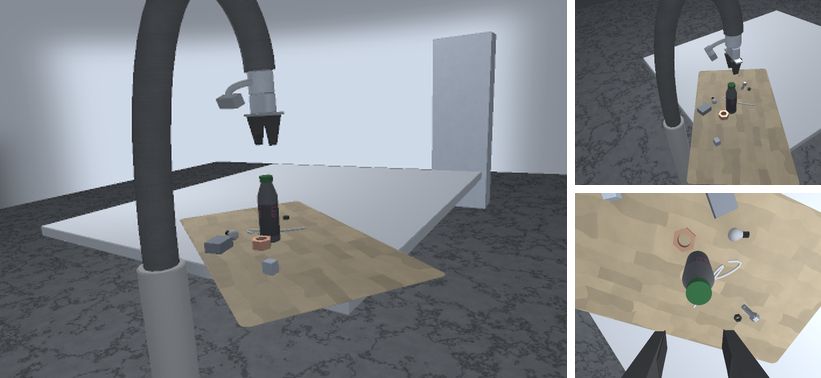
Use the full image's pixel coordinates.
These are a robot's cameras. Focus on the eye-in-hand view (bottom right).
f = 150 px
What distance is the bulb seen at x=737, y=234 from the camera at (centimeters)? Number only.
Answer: 26.4
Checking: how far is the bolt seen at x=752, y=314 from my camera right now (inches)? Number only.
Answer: 13.4
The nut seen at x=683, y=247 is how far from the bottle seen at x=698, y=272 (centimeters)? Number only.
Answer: 10.8
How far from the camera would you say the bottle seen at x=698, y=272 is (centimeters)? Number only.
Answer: 18.7
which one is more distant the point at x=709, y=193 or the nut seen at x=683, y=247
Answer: nut seen at x=683, y=247
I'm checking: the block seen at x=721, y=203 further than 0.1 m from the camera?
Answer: yes
